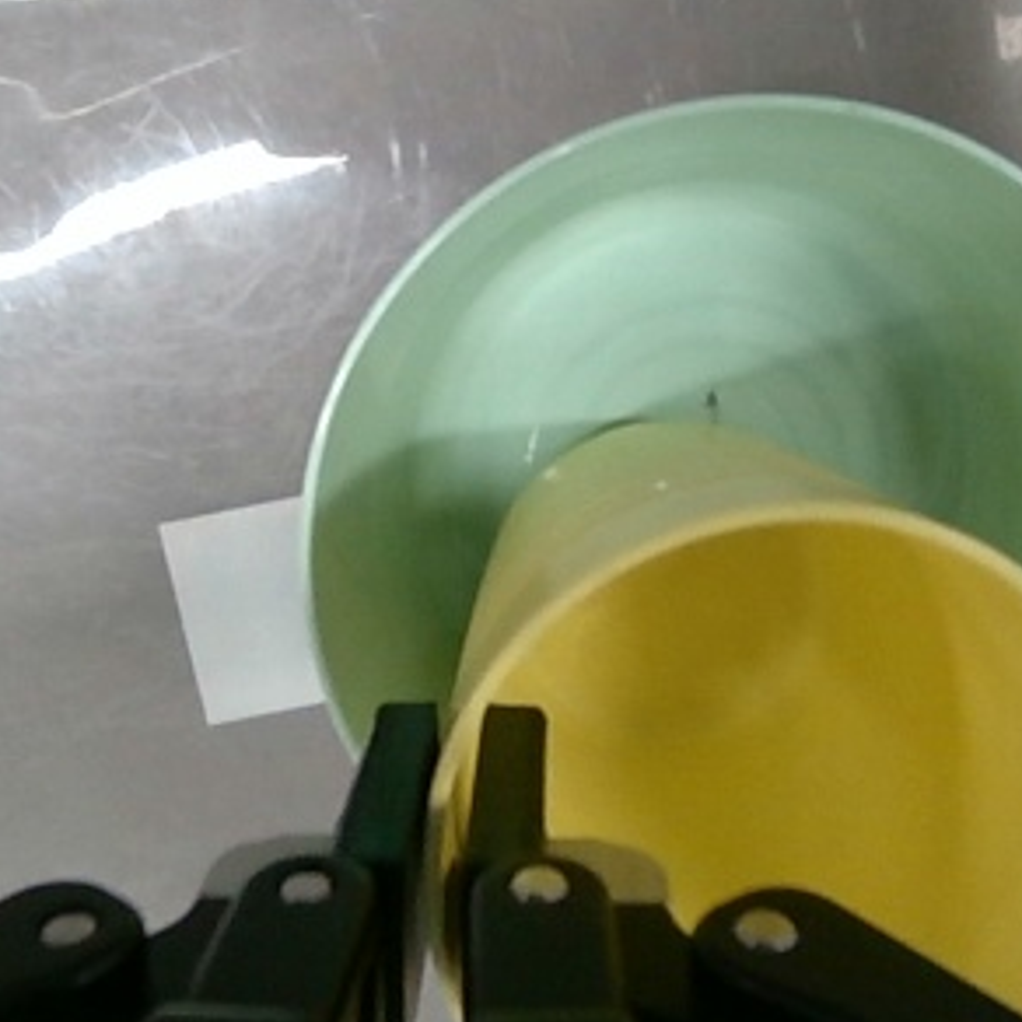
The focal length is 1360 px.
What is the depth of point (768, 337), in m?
0.220
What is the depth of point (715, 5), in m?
0.211
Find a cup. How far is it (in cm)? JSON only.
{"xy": [796, 687], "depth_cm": 21.3}
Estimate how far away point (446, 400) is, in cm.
21.8
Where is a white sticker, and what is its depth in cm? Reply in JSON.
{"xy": [236, 558], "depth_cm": 22.1}
